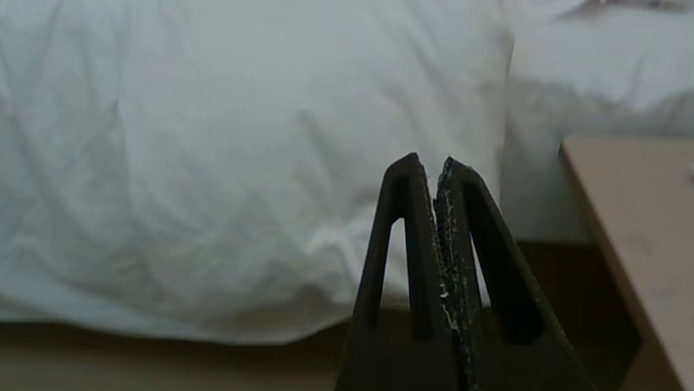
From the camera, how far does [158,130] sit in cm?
53.2

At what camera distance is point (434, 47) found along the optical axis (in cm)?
51.4

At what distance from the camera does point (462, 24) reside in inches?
20.30

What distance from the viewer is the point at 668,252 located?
1.401 ft

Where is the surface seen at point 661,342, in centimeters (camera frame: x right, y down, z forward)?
(22.0, 10.3, 36.3)

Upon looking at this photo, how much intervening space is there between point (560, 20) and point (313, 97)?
31.2 centimetres

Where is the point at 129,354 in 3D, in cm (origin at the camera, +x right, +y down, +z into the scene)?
(-34.3, 25.2, 90.2)

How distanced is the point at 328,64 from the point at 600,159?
0.281 metres

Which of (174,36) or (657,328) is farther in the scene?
(174,36)

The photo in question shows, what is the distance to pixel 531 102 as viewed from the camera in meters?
0.575

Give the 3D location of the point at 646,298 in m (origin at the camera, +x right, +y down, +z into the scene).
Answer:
(0.225, 0.078, 0.392)

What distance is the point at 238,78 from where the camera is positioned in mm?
522

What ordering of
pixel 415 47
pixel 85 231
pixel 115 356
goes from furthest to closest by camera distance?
pixel 115 356
pixel 85 231
pixel 415 47

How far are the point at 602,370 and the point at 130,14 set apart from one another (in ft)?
2.833

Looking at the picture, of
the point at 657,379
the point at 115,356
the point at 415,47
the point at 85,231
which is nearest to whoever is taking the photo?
the point at 657,379

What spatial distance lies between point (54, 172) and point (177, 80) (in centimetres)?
18.9

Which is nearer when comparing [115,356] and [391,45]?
[391,45]

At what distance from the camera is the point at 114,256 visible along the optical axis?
0.635 m

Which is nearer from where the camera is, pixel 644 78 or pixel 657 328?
pixel 657 328

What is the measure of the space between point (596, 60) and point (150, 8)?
0.470 m

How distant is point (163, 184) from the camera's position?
53.3 cm

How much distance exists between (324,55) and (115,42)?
0.224m

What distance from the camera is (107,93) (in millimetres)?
583
